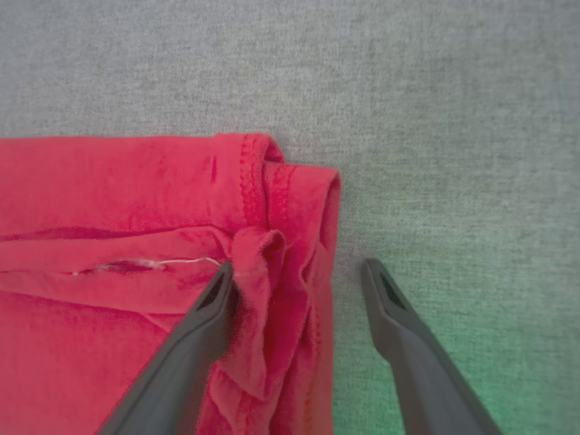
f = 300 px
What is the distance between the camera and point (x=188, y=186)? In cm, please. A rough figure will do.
10

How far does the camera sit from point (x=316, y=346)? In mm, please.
91

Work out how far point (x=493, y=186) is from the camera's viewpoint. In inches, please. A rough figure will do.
4

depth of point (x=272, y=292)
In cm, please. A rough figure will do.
9

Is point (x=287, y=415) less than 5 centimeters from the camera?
No.

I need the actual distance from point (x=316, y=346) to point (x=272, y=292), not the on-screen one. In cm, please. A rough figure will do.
2

